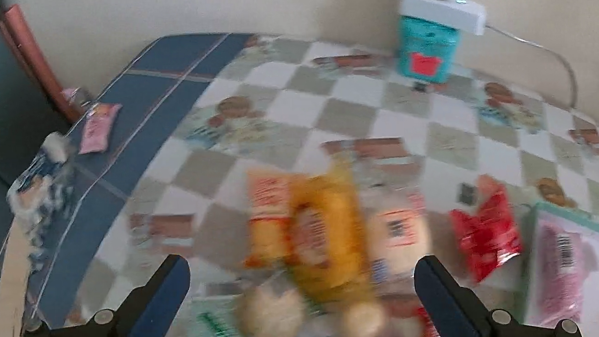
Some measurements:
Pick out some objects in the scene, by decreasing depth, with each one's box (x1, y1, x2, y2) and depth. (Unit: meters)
1. pink packet: [79, 103, 122, 154], 0.363 m
2. teal box: [399, 16, 459, 83], 0.314 m
3. yellow snack bag: [245, 169, 292, 268], 0.249 m
4. beige round object: [367, 207, 432, 278], 0.207 m
5. yellow snack bag: [289, 164, 369, 303], 0.196 m
6. red snack packet: [450, 186, 522, 283], 0.196 m

